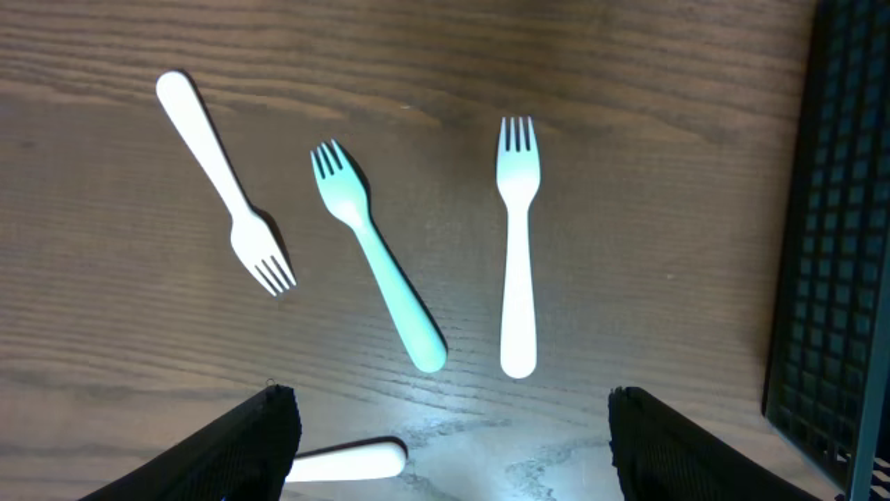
How far to the left or right of where the gripper is pointing is the white fork located at (516, 251)? (Unit: cm) Number only. Count right as positive.
4.2

What's the lateral misalignment of the white handle relative to the jaws? (Unit: cm) Number only. Use signs: + is right.
-6.5

Do we move right or left to line up with the teal fork located at (378, 258)?
left

Let me know the depth of the teal fork located at (378, 258). (Unit: cm) Number only.
28.5

